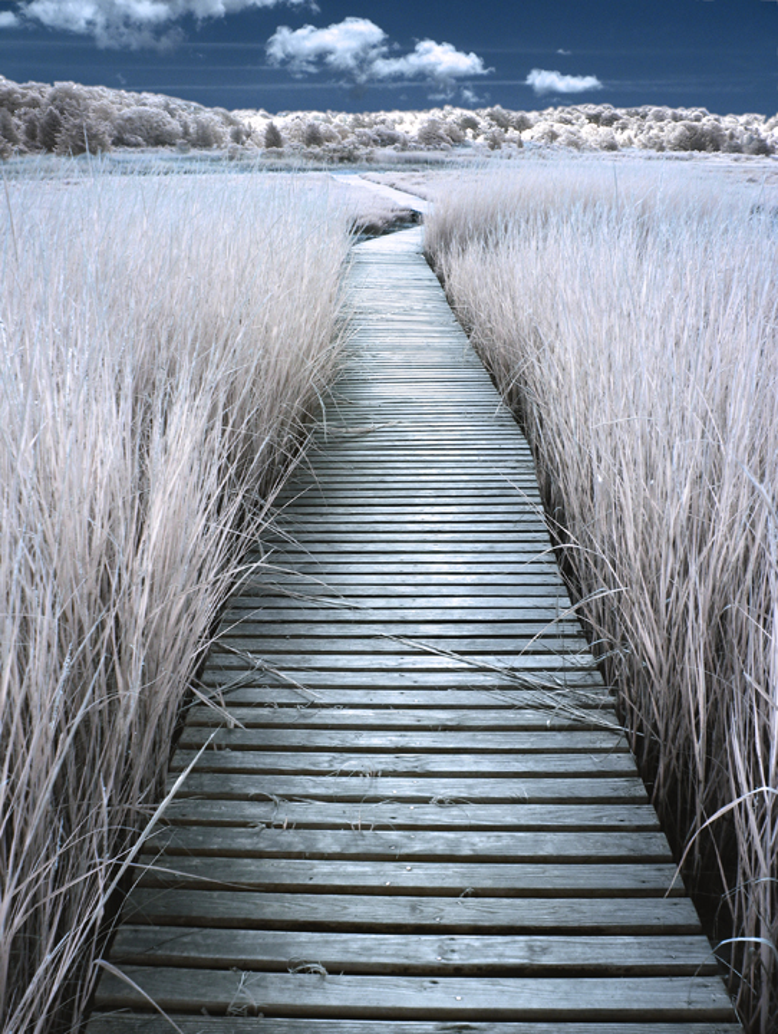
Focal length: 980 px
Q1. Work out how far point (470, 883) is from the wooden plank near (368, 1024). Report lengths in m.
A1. about 0.36m

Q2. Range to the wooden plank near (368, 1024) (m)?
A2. about 1.79m

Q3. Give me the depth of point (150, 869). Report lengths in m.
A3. about 2.09m

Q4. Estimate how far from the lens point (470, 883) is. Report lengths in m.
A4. about 2.04m

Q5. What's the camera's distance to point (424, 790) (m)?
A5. about 2.28m

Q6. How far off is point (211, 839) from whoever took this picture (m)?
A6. about 2.15m

